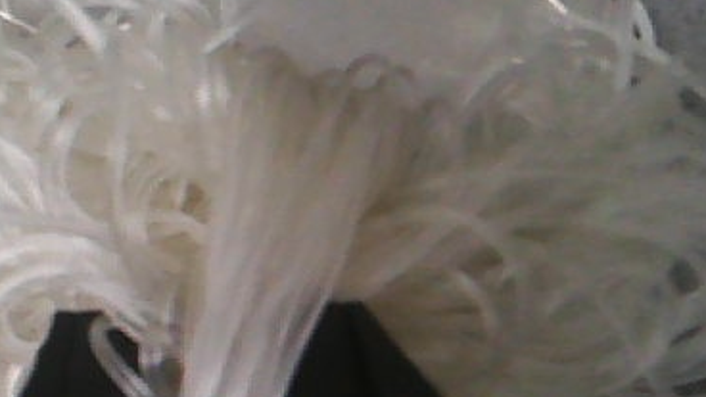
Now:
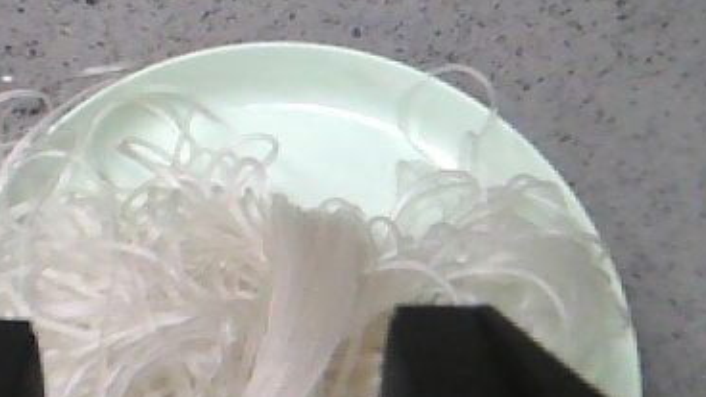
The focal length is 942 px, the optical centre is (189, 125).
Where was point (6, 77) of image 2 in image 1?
out of view
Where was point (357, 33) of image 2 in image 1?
out of view
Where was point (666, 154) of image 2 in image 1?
out of view
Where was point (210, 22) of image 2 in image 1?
out of view
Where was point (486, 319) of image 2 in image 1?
on the gripper
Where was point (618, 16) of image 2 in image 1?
out of view
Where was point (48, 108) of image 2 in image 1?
out of view
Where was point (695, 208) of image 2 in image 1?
out of view
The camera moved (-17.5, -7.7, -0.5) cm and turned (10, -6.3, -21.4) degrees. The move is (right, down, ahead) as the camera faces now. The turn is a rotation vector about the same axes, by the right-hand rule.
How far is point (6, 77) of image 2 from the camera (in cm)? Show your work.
In image 1: out of view, so can't triangulate
Depth ≈ 31.3 cm
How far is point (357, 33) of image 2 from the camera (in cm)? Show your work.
In image 1: out of view, so can't triangulate
Depth ≈ 30.9 cm
